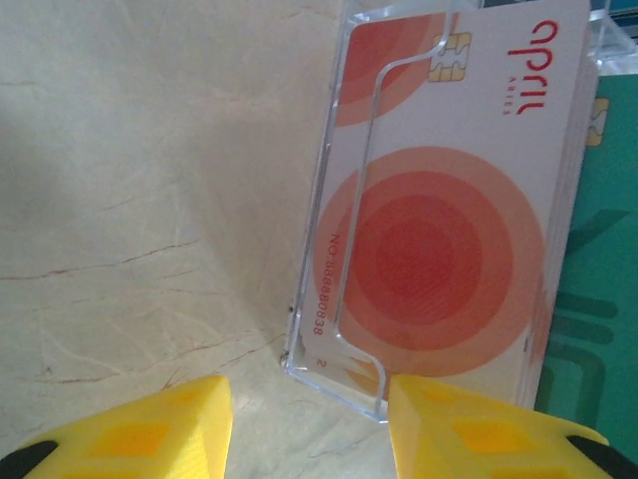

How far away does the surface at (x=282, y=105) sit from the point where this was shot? 4.1 in.
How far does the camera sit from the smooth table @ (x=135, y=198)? 3.3 in.
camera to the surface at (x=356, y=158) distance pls 4.2 in.
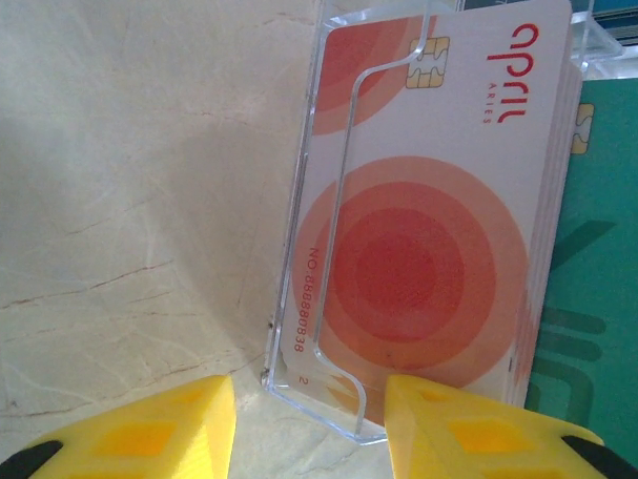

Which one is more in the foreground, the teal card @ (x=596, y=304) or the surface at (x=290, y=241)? The teal card @ (x=596, y=304).
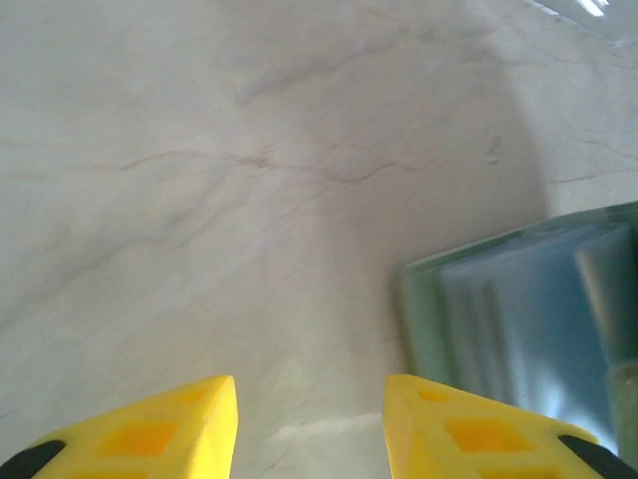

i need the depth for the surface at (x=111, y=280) 3.9 in.
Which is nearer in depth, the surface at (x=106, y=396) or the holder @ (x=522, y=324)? The surface at (x=106, y=396).
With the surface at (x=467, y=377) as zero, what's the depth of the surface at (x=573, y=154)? 1.5 in.
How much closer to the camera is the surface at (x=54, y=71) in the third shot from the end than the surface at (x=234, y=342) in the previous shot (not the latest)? 1.2 in.
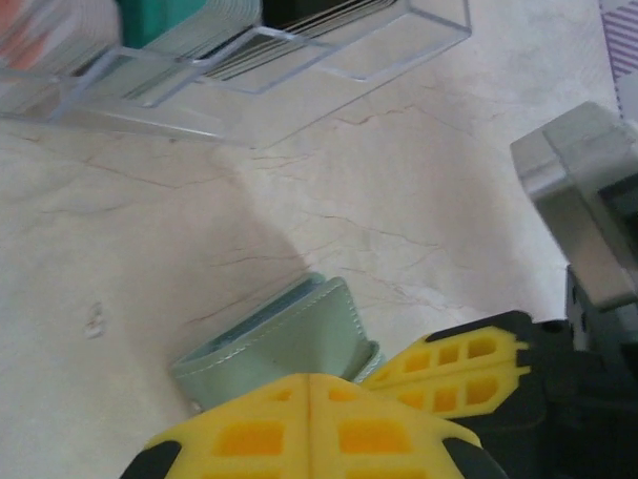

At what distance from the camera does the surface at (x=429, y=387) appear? 5.3 in.
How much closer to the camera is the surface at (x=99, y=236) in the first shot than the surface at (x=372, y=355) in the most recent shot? 3.8 in.
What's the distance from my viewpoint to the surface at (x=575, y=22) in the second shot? 3.5 in.
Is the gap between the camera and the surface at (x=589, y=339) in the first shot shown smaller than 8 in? Yes.
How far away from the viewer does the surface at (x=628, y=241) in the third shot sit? 5.6 in.
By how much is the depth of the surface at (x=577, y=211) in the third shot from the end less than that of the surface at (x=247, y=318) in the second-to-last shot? 0.9 in.
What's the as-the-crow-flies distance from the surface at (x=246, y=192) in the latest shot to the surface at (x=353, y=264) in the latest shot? 2.6 in.
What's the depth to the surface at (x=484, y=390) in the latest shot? 4.9 in.
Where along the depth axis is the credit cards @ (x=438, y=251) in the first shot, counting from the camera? 3.7 in.
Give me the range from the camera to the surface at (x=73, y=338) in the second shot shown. 3.2 in.
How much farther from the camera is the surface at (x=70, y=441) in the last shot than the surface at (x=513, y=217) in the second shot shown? 1.5 in.
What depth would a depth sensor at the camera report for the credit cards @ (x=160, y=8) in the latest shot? 3.6 in.
